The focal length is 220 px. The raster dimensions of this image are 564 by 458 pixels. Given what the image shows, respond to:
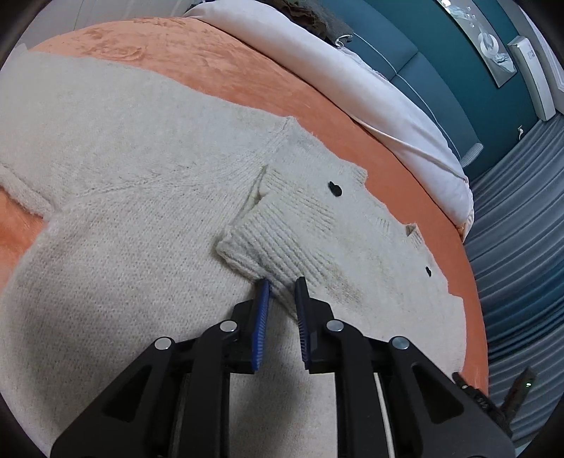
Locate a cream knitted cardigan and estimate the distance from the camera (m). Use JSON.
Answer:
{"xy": [141, 197], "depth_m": 0.093}

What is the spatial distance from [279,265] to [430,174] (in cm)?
89.0

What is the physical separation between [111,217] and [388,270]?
0.768 ft

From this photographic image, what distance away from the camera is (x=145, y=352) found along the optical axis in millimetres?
56

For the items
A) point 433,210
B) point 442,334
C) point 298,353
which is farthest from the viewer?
point 433,210

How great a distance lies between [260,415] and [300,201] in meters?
0.144

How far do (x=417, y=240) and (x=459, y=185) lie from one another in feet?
3.225

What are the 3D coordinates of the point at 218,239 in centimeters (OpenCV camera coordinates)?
(-3.2, 0.5, 11.0)

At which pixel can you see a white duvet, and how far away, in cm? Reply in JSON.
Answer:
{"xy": [352, 81], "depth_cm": 48.3}

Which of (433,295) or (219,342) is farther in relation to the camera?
(433,295)

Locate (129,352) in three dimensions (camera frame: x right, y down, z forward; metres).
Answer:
(-0.059, 0.048, 0.059)

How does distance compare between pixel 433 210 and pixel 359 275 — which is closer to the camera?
pixel 359 275

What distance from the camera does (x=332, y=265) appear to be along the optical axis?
0.145 meters

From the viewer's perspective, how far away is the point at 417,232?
30.8 cm

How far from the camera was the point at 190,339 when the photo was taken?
0.232 ft

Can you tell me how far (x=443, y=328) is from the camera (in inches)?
9.00

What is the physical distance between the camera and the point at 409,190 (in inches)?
20.49

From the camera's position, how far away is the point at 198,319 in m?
0.084

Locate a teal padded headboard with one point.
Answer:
(440,70)

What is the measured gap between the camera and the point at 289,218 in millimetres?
143
